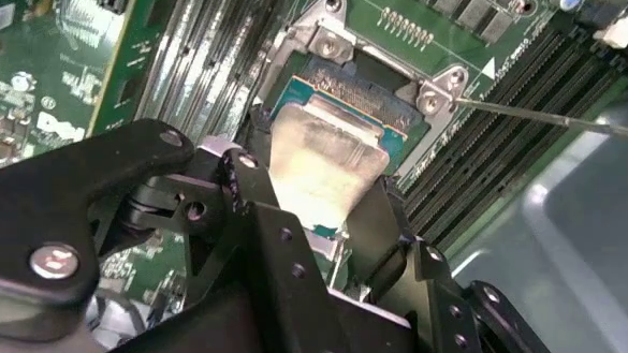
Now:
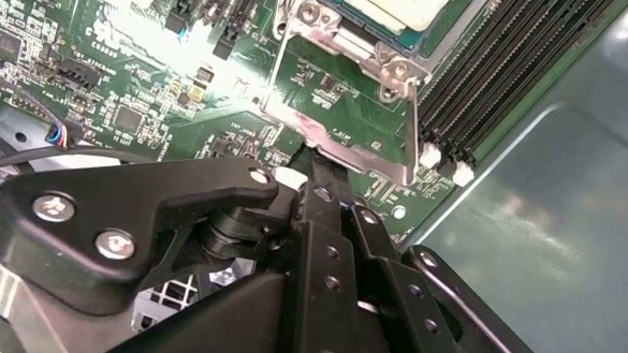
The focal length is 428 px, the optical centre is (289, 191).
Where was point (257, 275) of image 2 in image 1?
on the gripper
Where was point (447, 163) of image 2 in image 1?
hidden
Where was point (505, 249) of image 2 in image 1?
out of view
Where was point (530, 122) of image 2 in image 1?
[462, 259]
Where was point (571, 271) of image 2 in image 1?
out of view
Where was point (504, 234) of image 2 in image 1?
out of view
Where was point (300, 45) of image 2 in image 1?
hidden
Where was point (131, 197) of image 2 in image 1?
on the gripper
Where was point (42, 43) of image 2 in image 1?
hidden
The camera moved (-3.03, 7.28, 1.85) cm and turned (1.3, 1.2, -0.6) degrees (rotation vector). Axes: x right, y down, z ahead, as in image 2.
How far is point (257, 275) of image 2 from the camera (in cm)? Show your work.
Same point in image 1: it moves with the camera, so can't triangulate
Depth ≈ 8.6 cm
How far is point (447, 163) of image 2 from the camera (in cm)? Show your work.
Same point in image 1: hidden, so can't triangulate
Depth ≈ 19.7 cm
